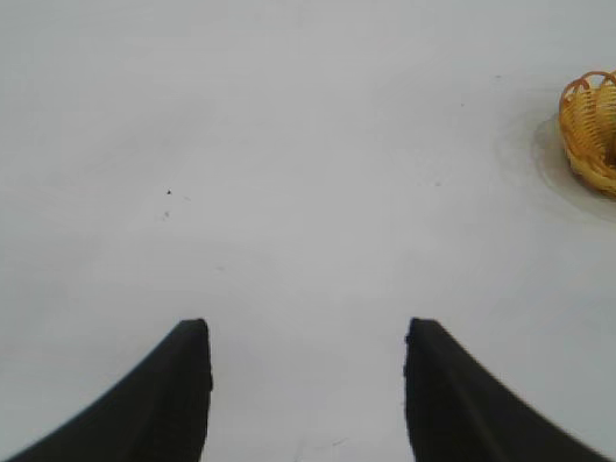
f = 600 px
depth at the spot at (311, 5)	54 cm
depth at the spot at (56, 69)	47 cm
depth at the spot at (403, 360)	35 cm
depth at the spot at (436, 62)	51 cm
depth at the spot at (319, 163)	43 cm
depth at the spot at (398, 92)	48 cm
